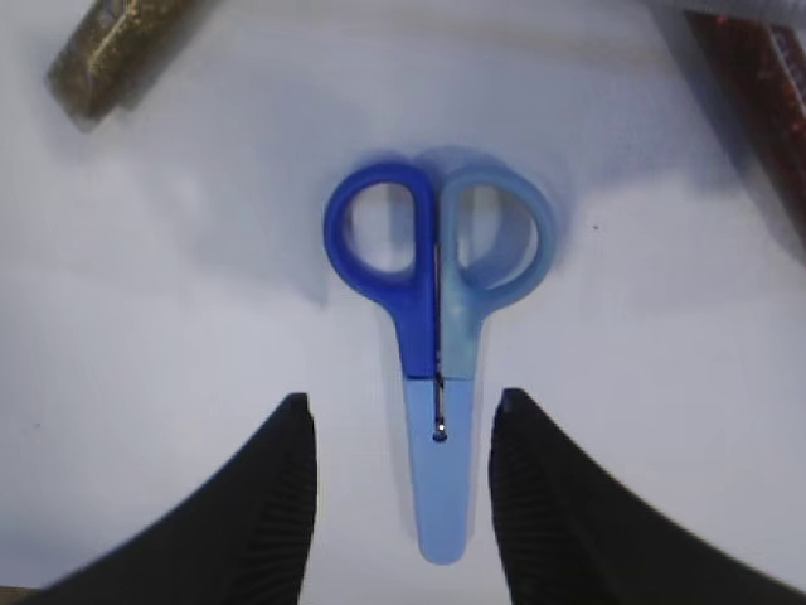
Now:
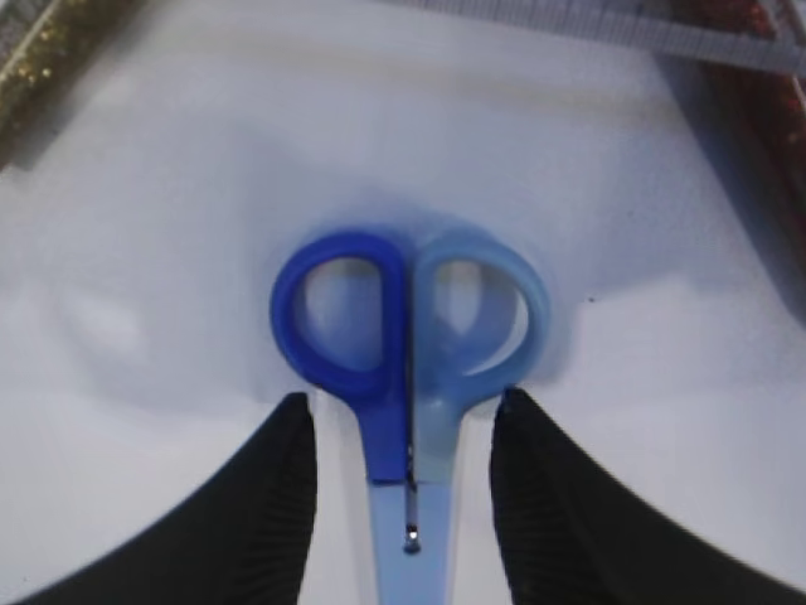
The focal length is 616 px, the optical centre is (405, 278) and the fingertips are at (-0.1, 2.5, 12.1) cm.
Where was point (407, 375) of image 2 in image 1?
[436, 286]
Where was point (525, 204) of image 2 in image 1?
[538, 138]
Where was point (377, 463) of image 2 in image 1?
[410, 360]
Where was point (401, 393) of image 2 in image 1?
[430, 302]
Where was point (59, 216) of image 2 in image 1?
[154, 148]
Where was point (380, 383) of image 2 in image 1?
[414, 291]
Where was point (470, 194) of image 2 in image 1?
[491, 129]
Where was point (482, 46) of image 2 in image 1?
out of view
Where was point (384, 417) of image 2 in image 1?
[417, 321]
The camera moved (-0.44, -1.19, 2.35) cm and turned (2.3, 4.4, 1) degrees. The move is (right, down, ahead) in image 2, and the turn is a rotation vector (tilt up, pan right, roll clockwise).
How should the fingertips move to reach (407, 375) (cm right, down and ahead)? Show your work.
Match in image 1: (436, 286)
Lens distortion: small
With the camera's turn undone = (436, 286) rotated by (-2.3, -4.4, -1) degrees = (389, 311)
Parallax in y = 311 − 375 = -64 px
Pixels from centre = 311 − 278 = 33 px
Depth = (focal length × move down − pixels from centre × move ahead) / parallax = (616 × (-1.19) − 33 × 2.35) / (-64) = (-733.04 − 77.55) / (-64) = -810.59 / (-64) = 12.7 cm
Right of the camera = (x − centre x) × depth / focal length = (407 − 405) × 12.7 / 616 = 0.0 cm
Down from the camera = (y − centre y) × depth / focal length = (375 − 278) × 12.7 / 616 = 2.0 cm
From the fingertips = (right, down, depth) − fingertips = (0.0, 2.0, 12.7) − (-0.1, 2.5, 12.1) = (0.1, -0.5, 0.6) cm
Would closing now pinch that exact spot? maybe
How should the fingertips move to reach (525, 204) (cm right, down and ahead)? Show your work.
Match in image 1: (538, 138)
Lens distortion: small
With the camera's turn undone = (538, 138) rotated by (-2.3, -4.4, -1) degrees = (486, 164)
Parallax in y = 164 − 204 = -40 px
Pixels from centre = 164 − 278 = -114 px
Depth = (focal length × move down − pixels from centre × move ahead) / parallax = (616 × (-1.19) − (-114) × 2.35) / (-40) = (-733.04 − (-267.9)) / (-40) = -465.14 / (-40) = 11.6 cm
Right of the camera = (x − centre x) × depth / focal length = (525 − 405) × 11.6 / 616 = 2.3 cm
Down from the camera = (y − centre y) × depth / focal length = (204 − 278) × 11.6 / 616 = -1.4 cm
From the fingertips = (right, down, depth) − fingertips = (2.3, -1.4, 11.6) − (-0.1, 2.5, 12.1) = (2.4, -3.9, -0.5) cm
Would closing now pinch that exact spot? no
